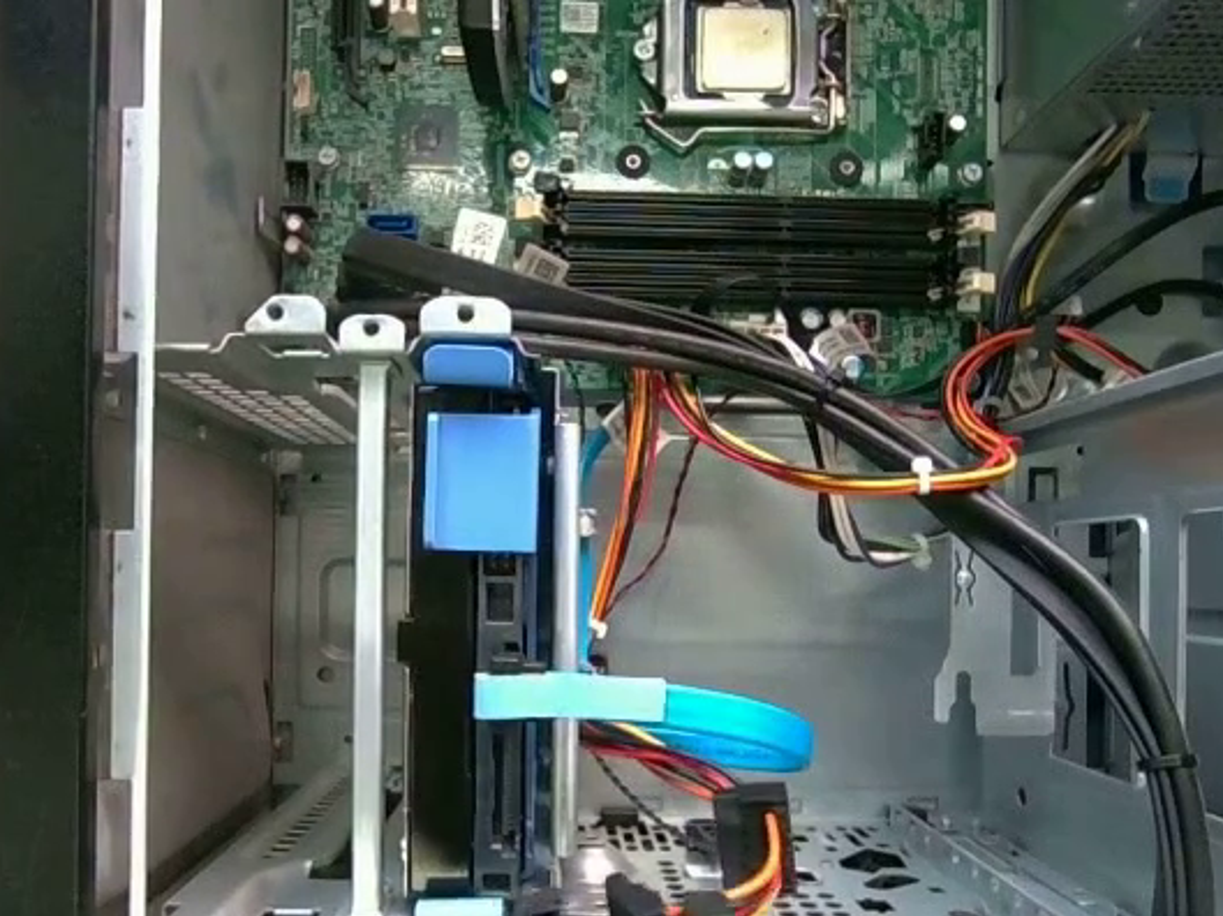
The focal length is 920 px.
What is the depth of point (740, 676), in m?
0.33
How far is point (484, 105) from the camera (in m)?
0.29
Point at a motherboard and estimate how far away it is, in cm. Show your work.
Position in the image: (720, 156)
Edge pixels: (290, 197), (986, 197)
Size in the image = 986 - 290 = 696 px
Real size ≈ 24.0 cm
Distance = focal length · real size / size in the image = 920 · 24.0 / 696 = 31.7 cm
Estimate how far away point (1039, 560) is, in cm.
22.6
